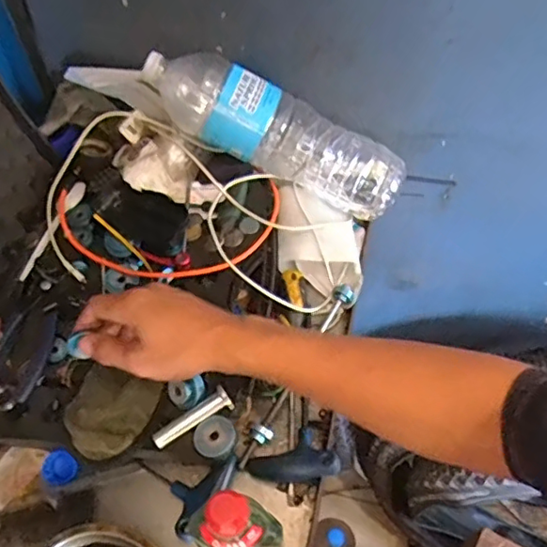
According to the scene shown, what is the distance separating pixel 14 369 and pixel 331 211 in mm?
382

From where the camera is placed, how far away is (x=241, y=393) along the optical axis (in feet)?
1.812

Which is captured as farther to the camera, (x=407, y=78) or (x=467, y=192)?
(x=467, y=192)

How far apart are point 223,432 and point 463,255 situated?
493 mm

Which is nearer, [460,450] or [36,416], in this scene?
[460,450]

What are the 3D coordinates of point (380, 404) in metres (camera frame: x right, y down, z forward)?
(0.079, 0.098, 0.433)

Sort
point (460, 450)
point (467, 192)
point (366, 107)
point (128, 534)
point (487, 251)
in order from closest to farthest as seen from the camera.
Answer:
1. point (460, 450)
2. point (128, 534)
3. point (366, 107)
4. point (467, 192)
5. point (487, 251)

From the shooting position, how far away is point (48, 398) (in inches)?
22.38

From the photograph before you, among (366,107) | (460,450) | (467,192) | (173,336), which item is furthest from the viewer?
(467,192)

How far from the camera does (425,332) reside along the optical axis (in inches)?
41.20

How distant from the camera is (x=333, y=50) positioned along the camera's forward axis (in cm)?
62.2

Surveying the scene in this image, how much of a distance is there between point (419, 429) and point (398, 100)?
38.8 centimetres

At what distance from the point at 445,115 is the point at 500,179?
0.396 ft

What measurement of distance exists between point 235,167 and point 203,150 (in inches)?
1.68

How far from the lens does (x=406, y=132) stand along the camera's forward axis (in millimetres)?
690

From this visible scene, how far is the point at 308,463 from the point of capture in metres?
0.532

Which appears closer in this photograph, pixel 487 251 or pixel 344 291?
pixel 344 291

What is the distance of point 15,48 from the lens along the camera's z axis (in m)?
0.664

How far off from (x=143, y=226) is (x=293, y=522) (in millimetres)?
342

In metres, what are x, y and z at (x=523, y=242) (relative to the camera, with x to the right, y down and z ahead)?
(0.346, -0.042, 0.806)

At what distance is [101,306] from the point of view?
0.498m

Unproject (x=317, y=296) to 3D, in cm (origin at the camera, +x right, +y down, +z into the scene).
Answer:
(5.0, 2.7, 67.2)

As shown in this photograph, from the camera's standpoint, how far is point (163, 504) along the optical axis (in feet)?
1.812
